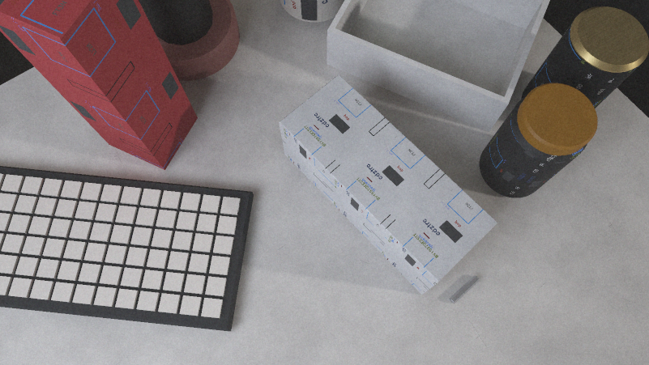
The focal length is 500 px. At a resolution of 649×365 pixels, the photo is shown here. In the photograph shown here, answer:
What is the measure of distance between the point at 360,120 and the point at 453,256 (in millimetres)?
142

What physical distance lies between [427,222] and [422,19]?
0.27 meters

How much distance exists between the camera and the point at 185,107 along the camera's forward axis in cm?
49.1

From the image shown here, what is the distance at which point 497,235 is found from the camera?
0.48 m

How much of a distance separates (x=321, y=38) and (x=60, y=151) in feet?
0.97

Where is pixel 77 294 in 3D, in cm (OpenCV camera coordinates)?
(-21.8, 9.9, 44.6)

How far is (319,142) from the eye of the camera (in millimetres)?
437

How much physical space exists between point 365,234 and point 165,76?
0.23 metres

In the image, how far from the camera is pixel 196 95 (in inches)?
21.07

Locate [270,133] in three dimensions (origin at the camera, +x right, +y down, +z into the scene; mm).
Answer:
(-56, -50, 520)

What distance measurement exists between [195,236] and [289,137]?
12.7 cm

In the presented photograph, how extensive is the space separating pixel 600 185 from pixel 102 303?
0.49m

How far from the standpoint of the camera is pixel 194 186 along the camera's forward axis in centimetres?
48.5

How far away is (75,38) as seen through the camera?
0.32 meters

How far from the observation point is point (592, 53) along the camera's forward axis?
1.346ft

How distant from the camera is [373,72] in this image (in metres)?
0.52

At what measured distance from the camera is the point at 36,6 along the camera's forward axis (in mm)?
315

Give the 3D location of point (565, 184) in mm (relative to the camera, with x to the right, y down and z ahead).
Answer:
(242, 2, 500)
